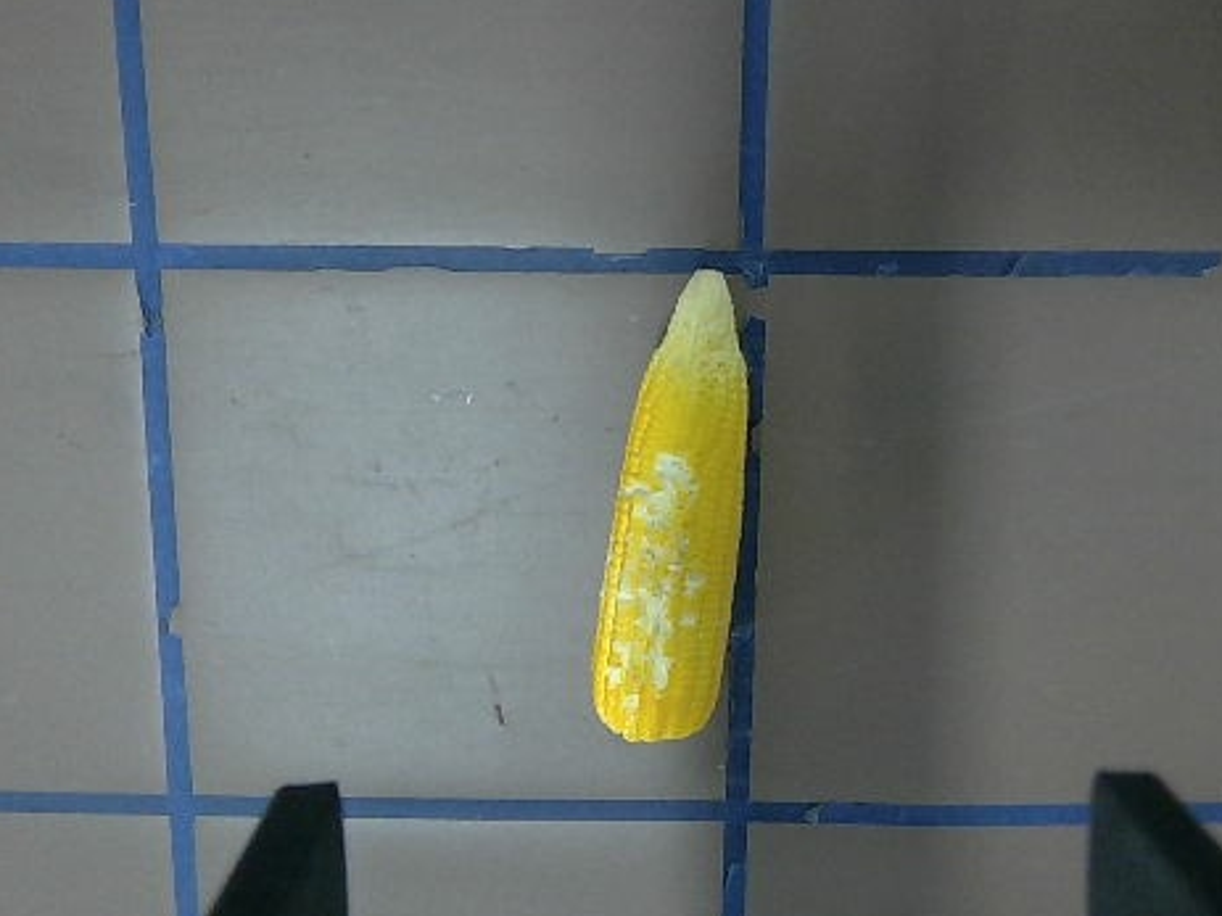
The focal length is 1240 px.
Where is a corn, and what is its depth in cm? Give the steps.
Pixel: (666, 595)
Opposite edges: (647, 740), (707, 274)
Apparent size = sqrt((707 - 647)**2 + (740 - 274)**2) = 470 px
Physical size ~ 17.3 cm
Distance from the camera = focal length * physical size / apparent size = 1240 * 17.3 / 470 = 45.6 cm
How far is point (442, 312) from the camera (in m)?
0.477
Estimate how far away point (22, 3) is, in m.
0.453
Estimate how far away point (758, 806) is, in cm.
52.1
